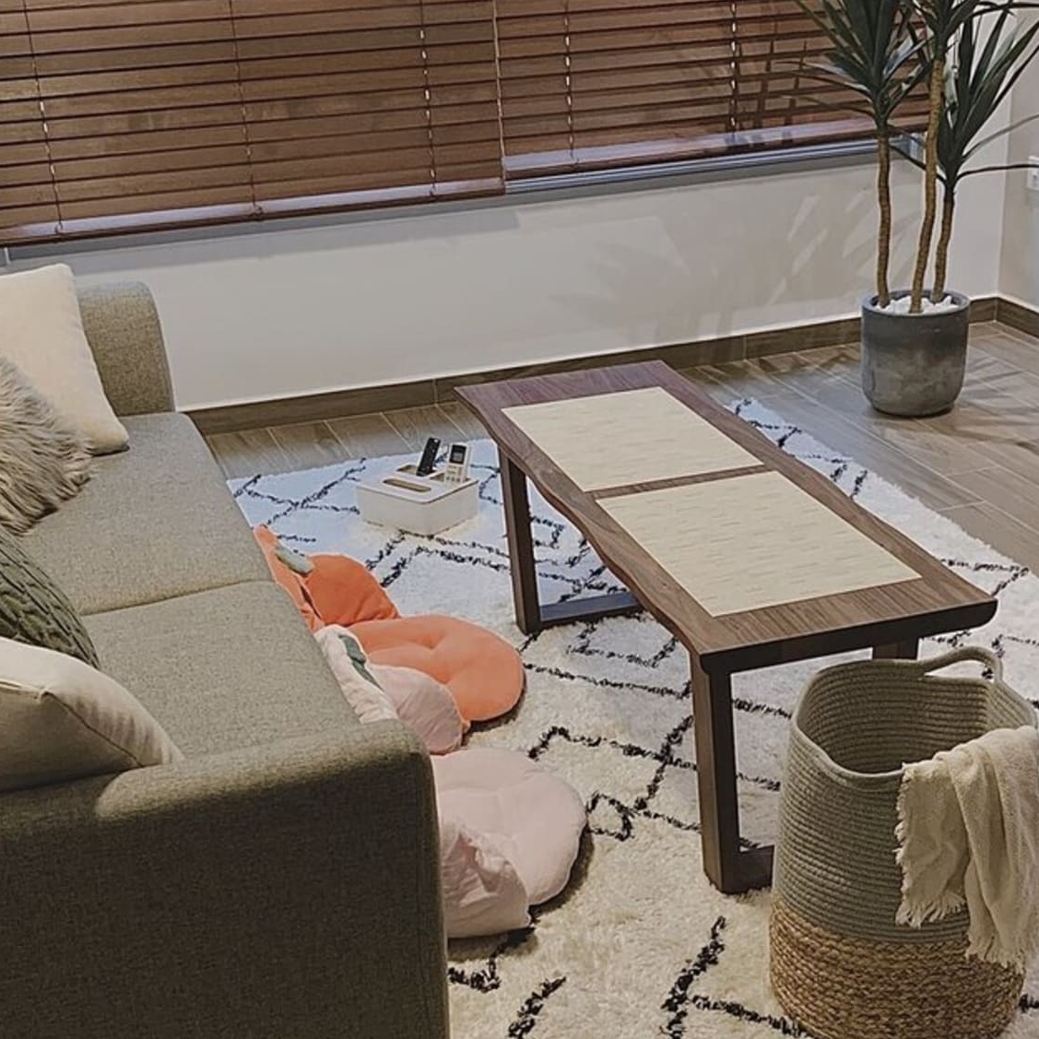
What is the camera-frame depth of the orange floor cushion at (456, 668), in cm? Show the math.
Edge pixels: (359, 622), (507, 719)
True size across the view ≈ 30.2 cm
Size in pixels = √((507 - 359)² + (719 - 622)²) = 177 px
Focal length ≈ 1670 px
Distance = focal length × true size / size in pixels = 1670 × 30.2 / 177 = 284.9 cm
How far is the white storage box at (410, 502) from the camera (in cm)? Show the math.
Edge pixels: (356, 497), (479, 508)
True size across the view ≈ 26.3 cm
Size in pixels = √((479 - 356)² + (508 - 497)²) = 123 px
Distance = focal length × true size / size in pixels = 1670 × 26.3 / 123 = 357.1 cm
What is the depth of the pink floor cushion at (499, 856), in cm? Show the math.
Edge pixels: (496, 747), (496, 939)
True size across the view ≈ 27.0 cm
Size in pixels = 939 - 747 = 192 px
Distance = focal length × true size / size in pixels = 1670 × 27.0 / 192 = 234.8 cm
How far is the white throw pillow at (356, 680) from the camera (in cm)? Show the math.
Edge pixels: (325, 626), (380, 721)
True size across the view ≈ 15.7 cm
Size in pixels = √((380 - 325)² + (721 - 626)²) = 110 px
Distance = focal length × true size / size in pixels = 1670 × 15.7 / 110 = 238.4 cm
